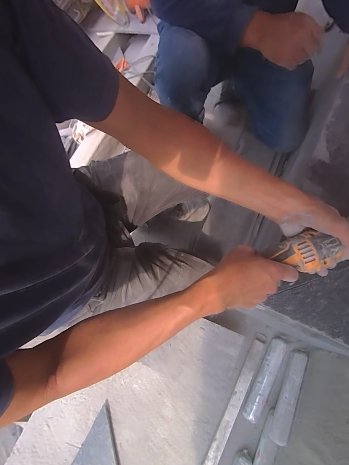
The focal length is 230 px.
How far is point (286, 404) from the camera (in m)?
0.677
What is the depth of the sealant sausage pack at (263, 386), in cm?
73.6
